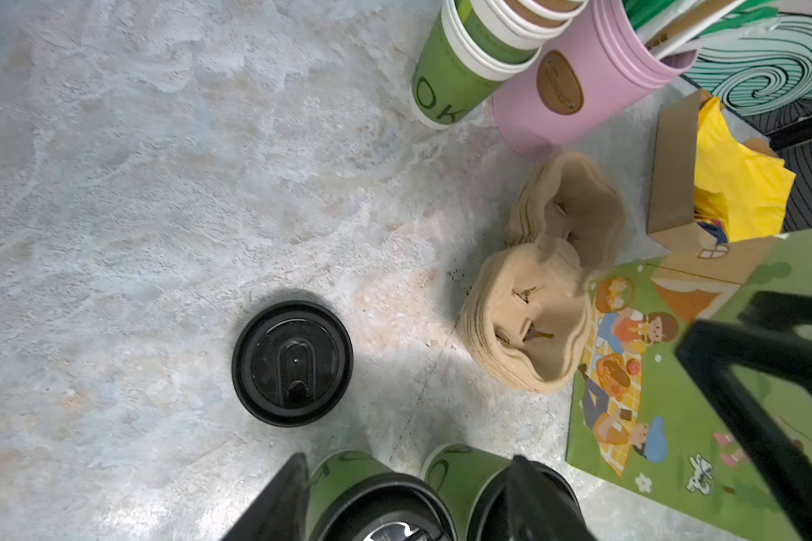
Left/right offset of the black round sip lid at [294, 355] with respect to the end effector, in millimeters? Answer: Centering the tool tip on the black round sip lid at [294, 355] calls for a sideways translation of 82 millimeters to the left.
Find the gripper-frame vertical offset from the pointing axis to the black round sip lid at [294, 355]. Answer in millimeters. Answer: The up/down offset of the black round sip lid at [294, 355] from the tool axis, in the gripper's frame, is 77 millimeters down.
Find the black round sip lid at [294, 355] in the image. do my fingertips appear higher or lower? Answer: The fingertips are lower in the image.
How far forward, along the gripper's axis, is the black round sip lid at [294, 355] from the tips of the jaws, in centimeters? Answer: Moving straight along its axis, the tool tip reaches the level of the black round sip lid at [294, 355] after 14.2 centimeters.
